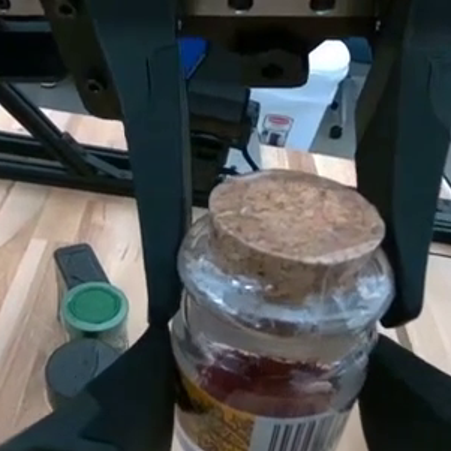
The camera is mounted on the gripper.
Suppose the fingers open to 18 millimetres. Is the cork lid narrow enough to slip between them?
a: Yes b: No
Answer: b
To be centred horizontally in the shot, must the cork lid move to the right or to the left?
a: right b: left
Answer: b
